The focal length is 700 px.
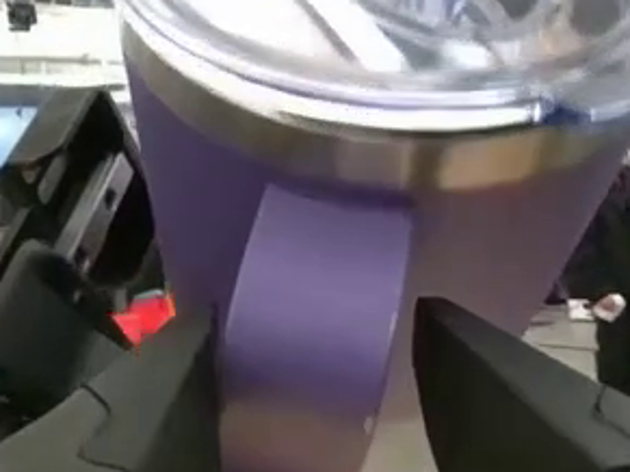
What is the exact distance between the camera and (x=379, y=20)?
0.099 m

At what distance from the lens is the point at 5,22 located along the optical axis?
13.268ft

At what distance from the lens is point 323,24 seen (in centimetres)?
9.7

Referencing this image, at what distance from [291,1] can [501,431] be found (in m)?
0.063

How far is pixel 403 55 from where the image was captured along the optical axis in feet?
0.311

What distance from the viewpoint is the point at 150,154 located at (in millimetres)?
110

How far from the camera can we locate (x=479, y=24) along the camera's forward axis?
4.01 inches

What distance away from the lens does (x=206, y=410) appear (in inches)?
3.46

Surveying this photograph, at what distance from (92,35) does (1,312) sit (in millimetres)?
4553

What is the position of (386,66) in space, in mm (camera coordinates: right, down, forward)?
(9, -23, 93)

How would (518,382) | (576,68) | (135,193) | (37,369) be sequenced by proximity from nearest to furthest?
1. (518,382)
2. (576,68)
3. (37,369)
4. (135,193)

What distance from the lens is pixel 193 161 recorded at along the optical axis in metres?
0.103

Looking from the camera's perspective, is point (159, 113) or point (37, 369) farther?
point (37, 369)

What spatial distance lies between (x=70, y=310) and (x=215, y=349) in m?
0.075

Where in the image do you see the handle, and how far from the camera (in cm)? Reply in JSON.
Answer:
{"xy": [299, 323], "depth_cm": 8.9}

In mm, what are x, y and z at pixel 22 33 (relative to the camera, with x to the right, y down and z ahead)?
(-1803, -1248, 4095)

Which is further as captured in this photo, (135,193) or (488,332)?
(135,193)

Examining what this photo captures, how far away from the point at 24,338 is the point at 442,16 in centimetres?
10.3
